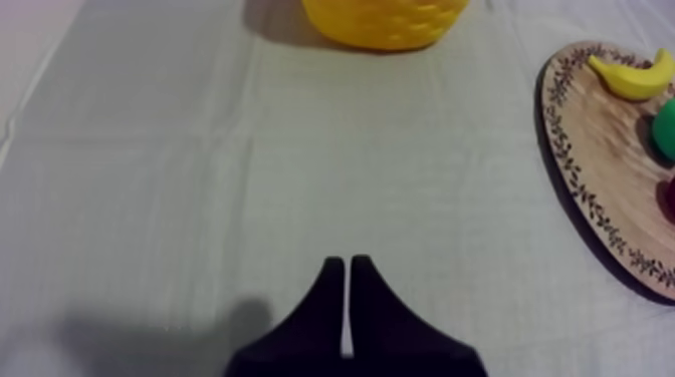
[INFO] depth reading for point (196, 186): 28.6cm
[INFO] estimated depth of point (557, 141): 30.8cm
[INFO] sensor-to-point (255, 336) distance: 24.0cm
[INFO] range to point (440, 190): 29.4cm
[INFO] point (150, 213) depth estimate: 27.5cm
